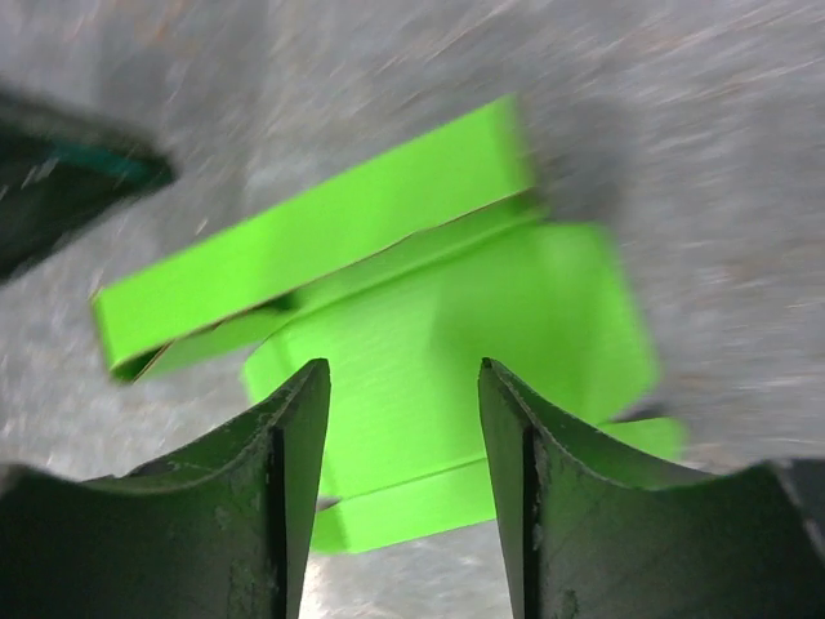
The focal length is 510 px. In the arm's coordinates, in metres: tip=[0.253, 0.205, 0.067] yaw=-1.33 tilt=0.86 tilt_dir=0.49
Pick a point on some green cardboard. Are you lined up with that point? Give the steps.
Green cardboard: at (414, 267)
Going straight down, the gripper lands at: (439, 348)
Error right in the picture ≈ -0.011 m
Error up in the picture ≈ 0.032 m
Picture right, in the arm's axes = (cos(yaw), sin(yaw)) = (cos(-1.33), sin(-1.33)) = (0.238, -0.971)
Picture up, in the arm's axes = (-sin(yaw), cos(yaw)) = (0.971, 0.238)
Move = error right * picture right + error up * picture up = -0.011 * (0.238, -0.971) + 0.032 * (0.971, 0.238) = (0.028, 0.018) m
Goal = tip + move = (0.253, 0.205) + (0.028, 0.018) = (0.281, 0.223) m
Distance to move = sqrt(0.028^2 + 0.018^2) = 0.033 m
Lined up (within 0.02 m)? 0.033 >= 0.02, so no
